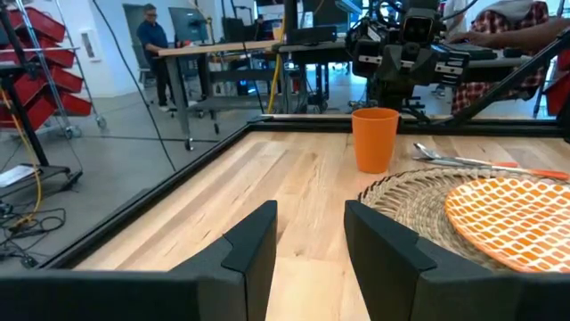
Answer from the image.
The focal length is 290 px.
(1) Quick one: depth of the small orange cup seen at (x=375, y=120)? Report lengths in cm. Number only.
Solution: 45.0
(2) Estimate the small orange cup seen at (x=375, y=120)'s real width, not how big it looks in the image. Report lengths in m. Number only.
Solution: 0.066
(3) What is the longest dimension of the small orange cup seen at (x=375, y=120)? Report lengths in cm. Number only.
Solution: 11.3
